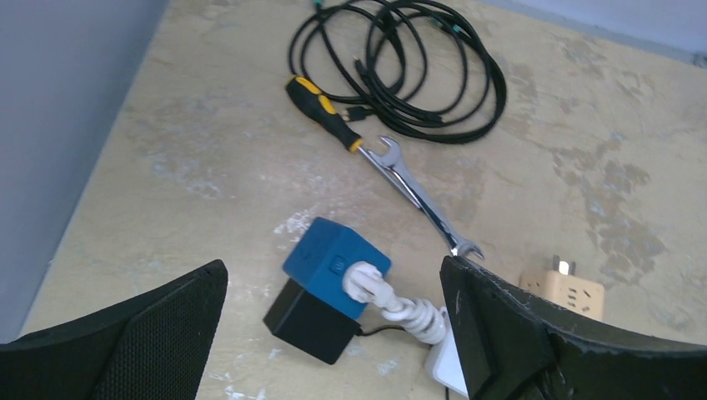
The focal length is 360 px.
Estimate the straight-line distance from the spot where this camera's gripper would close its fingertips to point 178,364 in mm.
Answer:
68

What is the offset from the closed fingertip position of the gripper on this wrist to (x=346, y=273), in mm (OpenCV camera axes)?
(-2, 31, 133)

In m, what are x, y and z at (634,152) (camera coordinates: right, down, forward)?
(0.337, -0.062, 0.434)

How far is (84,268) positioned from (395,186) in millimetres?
307

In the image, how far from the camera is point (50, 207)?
33.5cm

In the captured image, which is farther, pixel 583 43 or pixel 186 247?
pixel 583 43

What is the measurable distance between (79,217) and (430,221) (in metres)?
0.345

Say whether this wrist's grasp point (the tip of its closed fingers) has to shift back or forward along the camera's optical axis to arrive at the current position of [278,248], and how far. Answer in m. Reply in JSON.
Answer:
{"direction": "forward", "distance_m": 0.205}

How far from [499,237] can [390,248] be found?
12.1cm

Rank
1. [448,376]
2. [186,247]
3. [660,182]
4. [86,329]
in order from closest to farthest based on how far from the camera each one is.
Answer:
[86,329], [448,376], [186,247], [660,182]

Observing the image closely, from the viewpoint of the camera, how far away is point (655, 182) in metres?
0.428

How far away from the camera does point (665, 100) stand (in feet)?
1.509

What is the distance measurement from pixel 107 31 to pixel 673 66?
686 mm

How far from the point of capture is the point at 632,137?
0.439m

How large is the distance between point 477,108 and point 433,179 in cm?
9.8

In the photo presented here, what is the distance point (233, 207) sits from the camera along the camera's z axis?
35.8 cm

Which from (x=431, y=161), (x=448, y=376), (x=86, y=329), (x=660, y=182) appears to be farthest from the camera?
(x=660, y=182)

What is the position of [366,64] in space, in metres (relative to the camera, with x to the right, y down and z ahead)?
(0.008, -0.148, 0.383)

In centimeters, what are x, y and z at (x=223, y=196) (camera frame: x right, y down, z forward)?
(-13.6, -0.7, 35.9)

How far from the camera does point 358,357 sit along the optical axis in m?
0.339

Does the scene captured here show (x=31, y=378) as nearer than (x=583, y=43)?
Yes

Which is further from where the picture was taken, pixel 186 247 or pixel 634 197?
pixel 634 197

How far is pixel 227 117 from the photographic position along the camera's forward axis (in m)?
0.380

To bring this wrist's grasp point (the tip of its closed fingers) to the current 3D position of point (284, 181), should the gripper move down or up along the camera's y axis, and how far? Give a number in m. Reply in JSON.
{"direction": "up", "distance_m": 0.047}

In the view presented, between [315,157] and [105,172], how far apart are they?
208 mm

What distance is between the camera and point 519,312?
0.089 metres

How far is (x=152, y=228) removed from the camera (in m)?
0.344
